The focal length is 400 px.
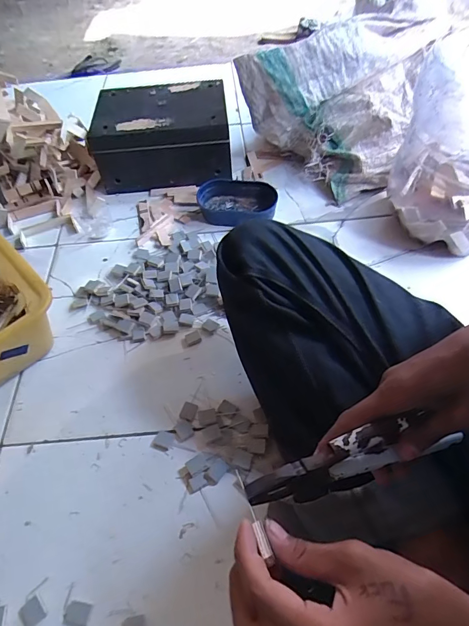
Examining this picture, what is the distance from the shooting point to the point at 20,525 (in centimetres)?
48.7

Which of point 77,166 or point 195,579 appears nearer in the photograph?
point 195,579

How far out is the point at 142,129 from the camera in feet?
2.55

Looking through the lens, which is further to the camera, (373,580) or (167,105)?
(167,105)

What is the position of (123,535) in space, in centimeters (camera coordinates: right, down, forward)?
(-13.2, 26.5, 47.8)

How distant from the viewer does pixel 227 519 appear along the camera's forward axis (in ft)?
1.58

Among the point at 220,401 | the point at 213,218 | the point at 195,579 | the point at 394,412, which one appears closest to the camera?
the point at 394,412

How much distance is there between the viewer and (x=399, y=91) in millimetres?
855

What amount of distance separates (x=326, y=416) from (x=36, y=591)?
376 millimetres

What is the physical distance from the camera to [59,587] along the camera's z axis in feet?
1.46

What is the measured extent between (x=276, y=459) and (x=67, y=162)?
0.73 metres

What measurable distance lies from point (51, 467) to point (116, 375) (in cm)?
15.0

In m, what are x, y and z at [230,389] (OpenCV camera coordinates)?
(-0.005, 0.112, 0.583)

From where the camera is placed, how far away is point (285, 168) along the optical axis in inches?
35.29

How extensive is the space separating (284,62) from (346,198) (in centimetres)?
27.1

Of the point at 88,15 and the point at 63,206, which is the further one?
the point at 88,15

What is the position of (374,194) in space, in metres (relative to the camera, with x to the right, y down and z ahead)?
(0.286, -0.242, 0.818)

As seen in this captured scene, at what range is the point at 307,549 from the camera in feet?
0.86

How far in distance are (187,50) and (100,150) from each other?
42.27 inches

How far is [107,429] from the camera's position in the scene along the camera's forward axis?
1.832 ft

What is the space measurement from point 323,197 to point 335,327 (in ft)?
1.52

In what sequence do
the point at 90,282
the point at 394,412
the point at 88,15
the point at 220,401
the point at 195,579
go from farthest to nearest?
1. the point at 88,15
2. the point at 90,282
3. the point at 220,401
4. the point at 195,579
5. the point at 394,412

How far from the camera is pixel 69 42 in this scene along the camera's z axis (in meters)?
1.87
